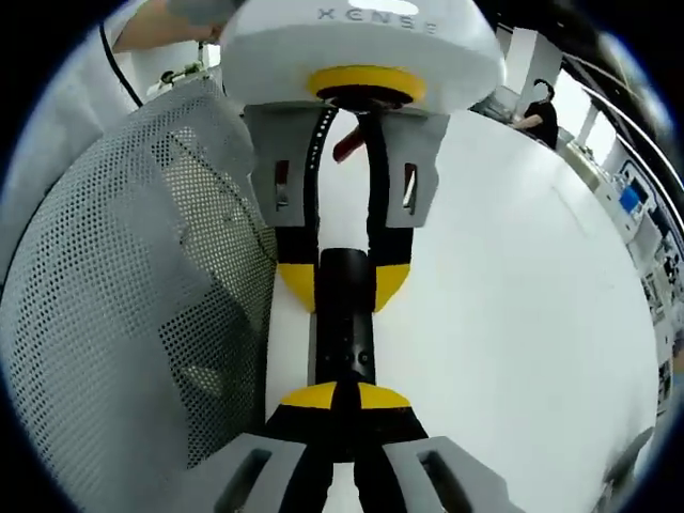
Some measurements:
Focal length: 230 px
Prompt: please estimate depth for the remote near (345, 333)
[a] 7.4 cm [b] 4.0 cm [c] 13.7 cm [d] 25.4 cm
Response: [c]

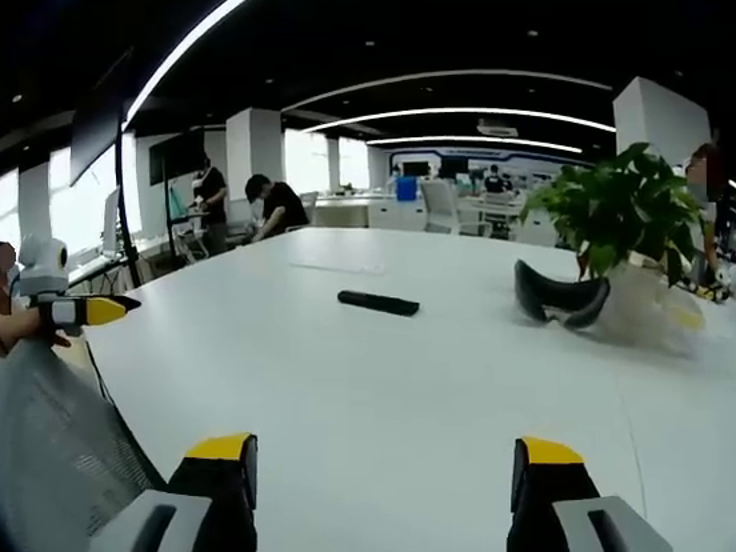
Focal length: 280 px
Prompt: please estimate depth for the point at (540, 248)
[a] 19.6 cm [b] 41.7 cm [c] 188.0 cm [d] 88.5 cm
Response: [d]

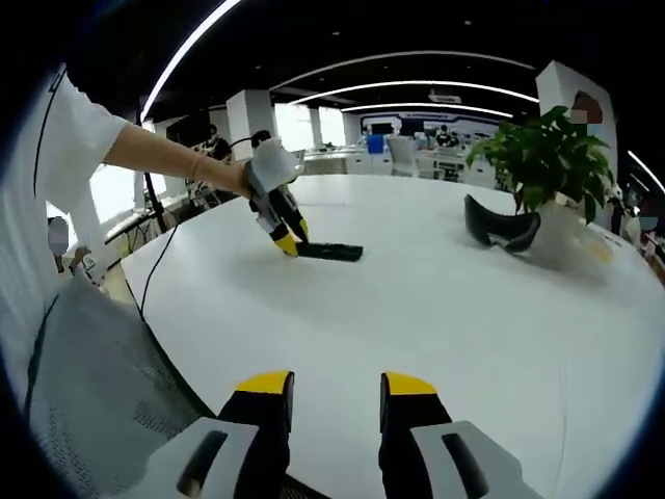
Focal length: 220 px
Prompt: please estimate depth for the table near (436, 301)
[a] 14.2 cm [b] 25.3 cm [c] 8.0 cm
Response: [b]

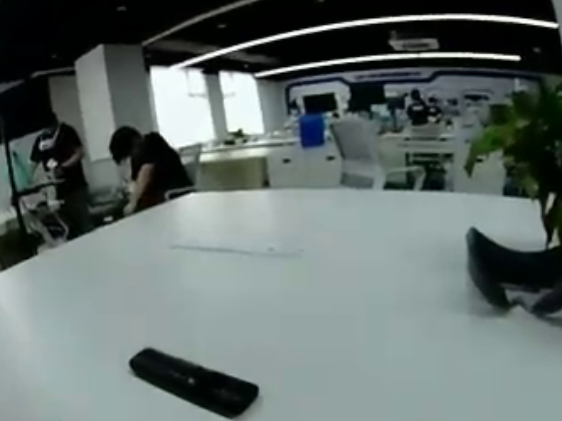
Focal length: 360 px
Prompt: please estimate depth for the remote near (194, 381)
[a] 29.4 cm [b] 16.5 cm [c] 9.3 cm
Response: [a]

